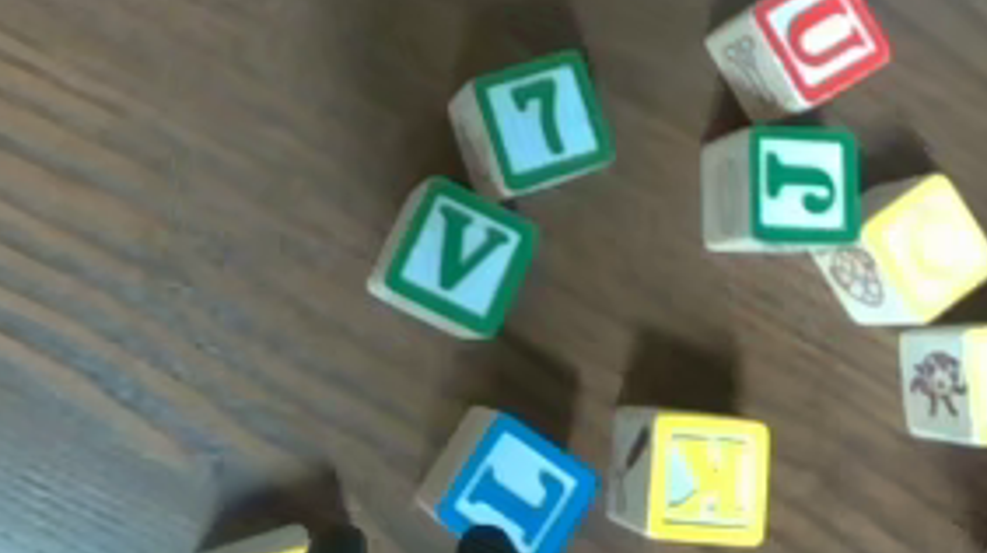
(1) So how far away from us is the green-framed cube near (x=537, y=138) in this picture?
Solution: 11.0 inches
(2) How wide is the block near (x=456, y=246) where the fingers would close on it?
Solution: 1.3 inches
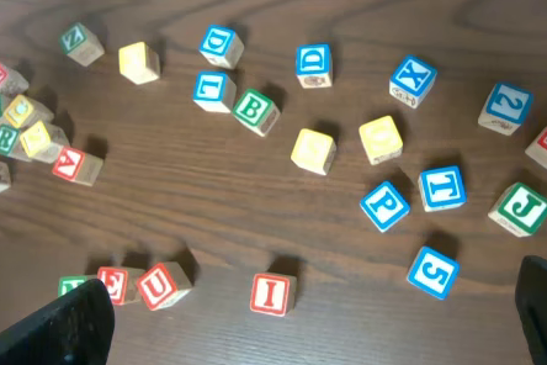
(3) So how far away from us is the block near (x=519, y=212) in this picture?
Solution: 11.9 inches
(4) How wide is the blue-framed cube near (x=384, y=206) where the fingers would close on it?
Solution: 1.3 inches
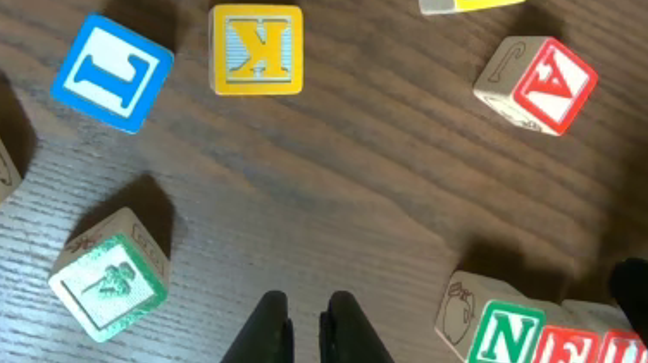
(5) So how far away from us is the blue-framed cube near (x=116, y=67) in this picture?
Solution: 7.1 inches
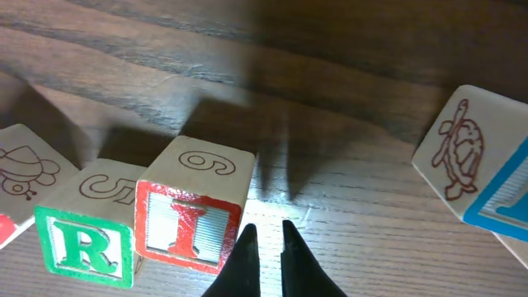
(6) So how far away from us is the cube near (x=85, y=213) in this picture?
Solution: 3.3 inches
